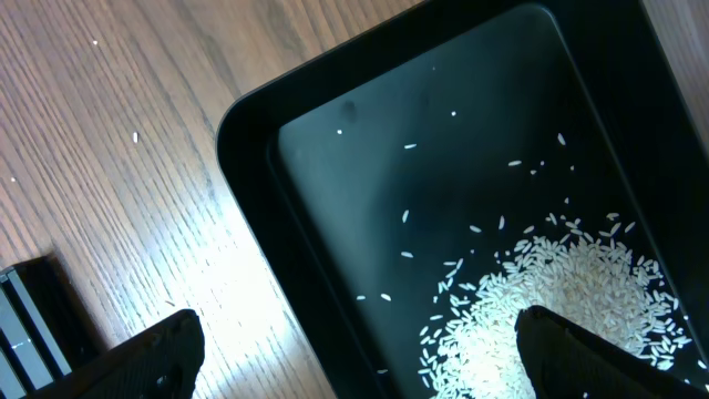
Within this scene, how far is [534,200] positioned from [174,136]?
19.9 centimetres

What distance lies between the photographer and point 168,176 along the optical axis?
0.665 feet

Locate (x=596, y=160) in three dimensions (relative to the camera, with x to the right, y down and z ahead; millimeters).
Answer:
(123, -21, 183)

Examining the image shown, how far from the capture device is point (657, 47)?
0.140 meters

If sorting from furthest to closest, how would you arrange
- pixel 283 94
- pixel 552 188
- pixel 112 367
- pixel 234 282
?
pixel 234 282
pixel 552 188
pixel 283 94
pixel 112 367

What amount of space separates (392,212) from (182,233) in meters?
0.121

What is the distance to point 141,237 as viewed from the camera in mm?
208

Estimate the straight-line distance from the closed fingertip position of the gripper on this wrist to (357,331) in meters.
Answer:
0.114

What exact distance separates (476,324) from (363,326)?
0.062m

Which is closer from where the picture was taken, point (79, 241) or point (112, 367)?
point (112, 367)

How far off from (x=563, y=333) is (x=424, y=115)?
0.135 m

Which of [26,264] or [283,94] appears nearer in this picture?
[283,94]

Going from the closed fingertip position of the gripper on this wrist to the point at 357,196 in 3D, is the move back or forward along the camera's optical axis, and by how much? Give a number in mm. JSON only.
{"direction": "forward", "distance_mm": 99}

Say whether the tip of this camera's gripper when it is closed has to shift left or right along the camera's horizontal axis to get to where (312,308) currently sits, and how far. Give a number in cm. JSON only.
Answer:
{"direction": "left", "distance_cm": 2.1}

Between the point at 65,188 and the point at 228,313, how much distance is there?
0.393ft

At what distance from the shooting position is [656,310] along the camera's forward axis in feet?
0.620

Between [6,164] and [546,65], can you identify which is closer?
[546,65]

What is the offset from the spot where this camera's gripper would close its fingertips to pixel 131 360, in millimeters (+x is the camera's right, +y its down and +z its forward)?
(-43, -3, -26)

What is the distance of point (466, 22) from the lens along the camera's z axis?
6.97 inches

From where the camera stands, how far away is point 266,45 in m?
0.191

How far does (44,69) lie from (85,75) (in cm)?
2.5

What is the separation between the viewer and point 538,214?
0.188 metres

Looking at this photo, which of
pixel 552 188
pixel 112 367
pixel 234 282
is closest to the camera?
pixel 112 367

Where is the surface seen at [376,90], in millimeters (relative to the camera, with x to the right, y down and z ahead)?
(10, -58, 188)

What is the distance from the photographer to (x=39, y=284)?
203 millimetres

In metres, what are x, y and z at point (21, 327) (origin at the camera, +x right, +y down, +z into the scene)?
(-0.185, 0.070, 0.197)

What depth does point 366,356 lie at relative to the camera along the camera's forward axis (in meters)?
0.203
